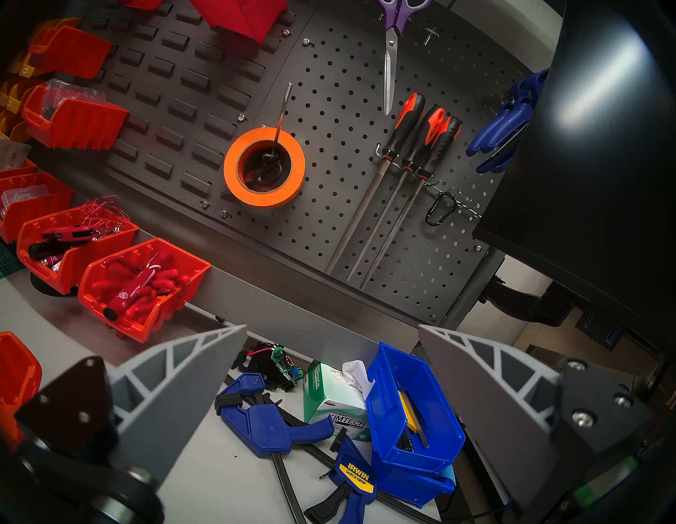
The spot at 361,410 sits forty centimetres from the camera.
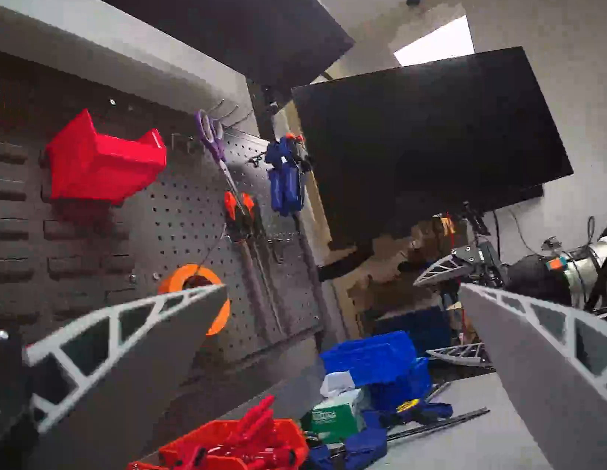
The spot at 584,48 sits one hundred ninety-one centimetres from the camera.
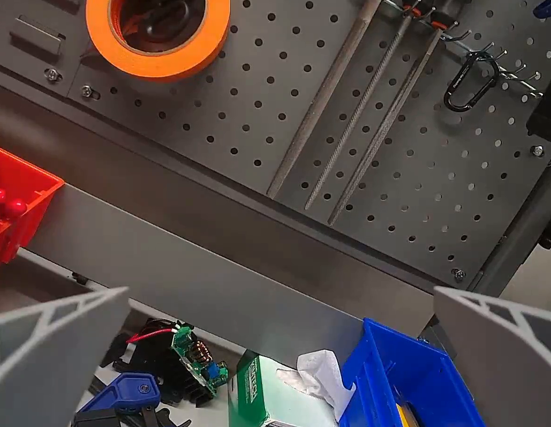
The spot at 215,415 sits forty-eight centimetres from the camera.
